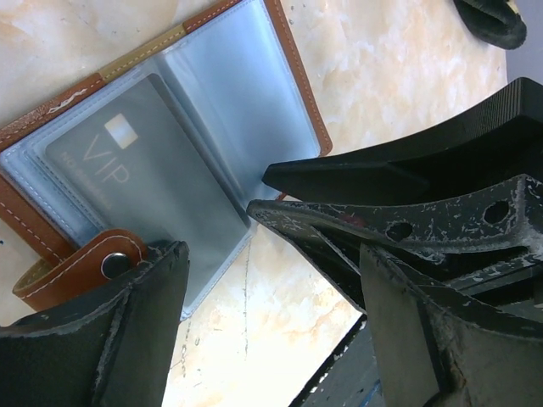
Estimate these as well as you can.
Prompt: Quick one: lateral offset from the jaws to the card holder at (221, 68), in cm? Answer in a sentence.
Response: The sideways correction needed to align the end effector with the card holder at (221, 68) is 2.5 cm left.

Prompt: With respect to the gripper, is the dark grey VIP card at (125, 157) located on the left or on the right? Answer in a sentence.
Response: Horizontally, the dark grey VIP card at (125, 157) is offset from the gripper to the left.

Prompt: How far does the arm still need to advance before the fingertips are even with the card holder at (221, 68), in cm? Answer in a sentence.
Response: Projected onto the approach axis, the distance from the fingertips to the card holder at (221, 68) comes to 7.7 cm.

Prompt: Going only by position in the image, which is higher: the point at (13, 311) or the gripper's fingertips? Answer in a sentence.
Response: In the image, the gripper's fingertips appear higher than the point at (13, 311).

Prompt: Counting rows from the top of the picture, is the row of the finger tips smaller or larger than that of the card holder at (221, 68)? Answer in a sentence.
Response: The row number is larger for the finger tips.

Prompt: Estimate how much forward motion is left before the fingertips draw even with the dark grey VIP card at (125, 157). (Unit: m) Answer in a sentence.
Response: Measured along the approach axis, the fingertips are short of the dark grey VIP card at (125, 157) by 0.024 m.

